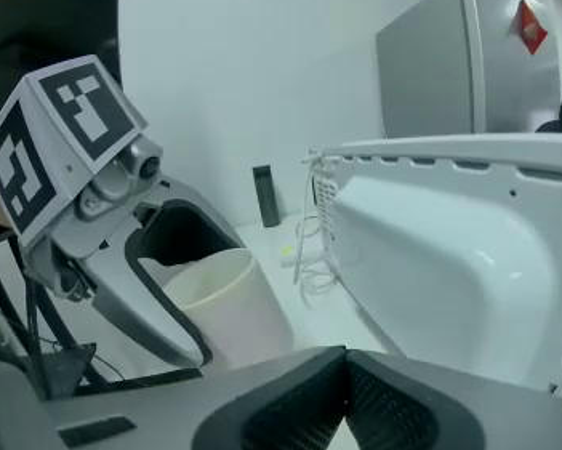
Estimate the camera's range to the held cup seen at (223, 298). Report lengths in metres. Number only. 0.145
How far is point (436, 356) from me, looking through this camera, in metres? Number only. 0.145
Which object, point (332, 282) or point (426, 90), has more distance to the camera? point (426, 90)
